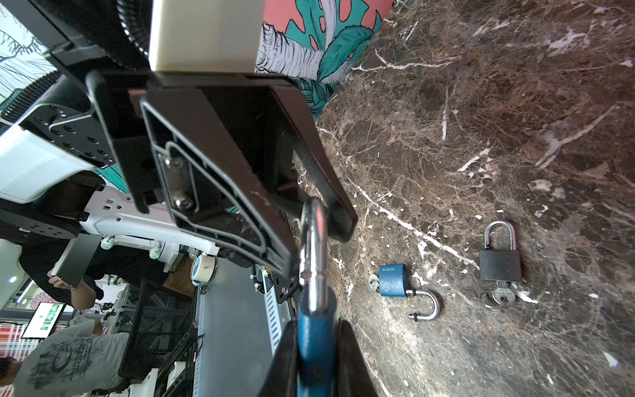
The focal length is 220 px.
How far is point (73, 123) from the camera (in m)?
0.163
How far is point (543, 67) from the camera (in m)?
0.254
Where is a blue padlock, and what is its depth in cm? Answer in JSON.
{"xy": [393, 275], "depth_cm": 28.7}
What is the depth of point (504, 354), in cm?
20.0
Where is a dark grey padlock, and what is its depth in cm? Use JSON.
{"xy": [499, 261], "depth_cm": 21.5}
